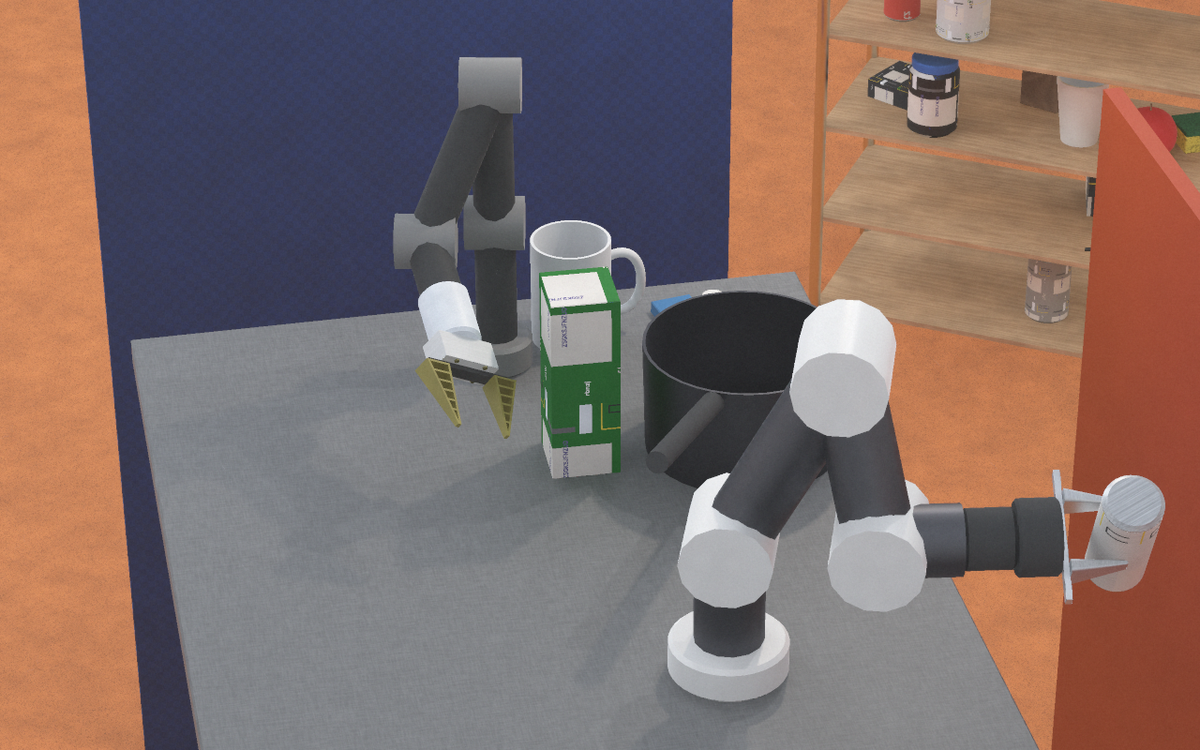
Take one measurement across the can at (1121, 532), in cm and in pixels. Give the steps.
Real span ~ 5.2 cm
Edge pixels: (1094, 523), (1153, 543)
Apparent span = sqrt((1153 - 1094)**2 + (543 - 523)**2) = 62 px
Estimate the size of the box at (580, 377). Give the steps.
Real span ~ 20.5 cm
Edge pixels: (579, 269), (582, 476)
Apparent span = sqrt((582 - 579)**2 + (476 - 269)**2) = 207 px
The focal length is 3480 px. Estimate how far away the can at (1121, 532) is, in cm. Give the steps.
Depth = focal length * real span / apparent span = 3480 * 5.2 / 62 = 291.9 cm
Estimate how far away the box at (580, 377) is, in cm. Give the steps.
Depth = focal length * real span / apparent span = 3480 * 20.5 / 207 = 344.6 cm
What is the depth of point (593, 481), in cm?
338.1
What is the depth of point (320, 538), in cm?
329.7
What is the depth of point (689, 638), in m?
3.094
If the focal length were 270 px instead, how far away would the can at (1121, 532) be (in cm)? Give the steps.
Depth = focal length * real span / apparent span = 270 * 5.2 / 62 = 22.6 cm
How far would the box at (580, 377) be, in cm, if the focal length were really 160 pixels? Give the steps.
Depth = focal length * real span / apparent span = 160 * 20.5 / 207 = 15.8 cm
